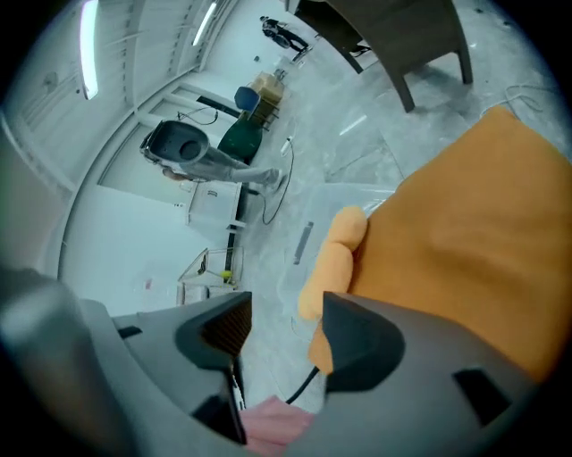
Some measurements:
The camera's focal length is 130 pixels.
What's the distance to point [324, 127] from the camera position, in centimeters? 86.8cm or so.
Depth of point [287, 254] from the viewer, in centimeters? About 92.3cm.
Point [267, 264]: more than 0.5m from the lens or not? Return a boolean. True
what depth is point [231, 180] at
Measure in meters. 1.134m from the camera.
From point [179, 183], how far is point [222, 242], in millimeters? About 1188mm.
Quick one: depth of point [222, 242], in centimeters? It's roughly 195.3cm from the lens.
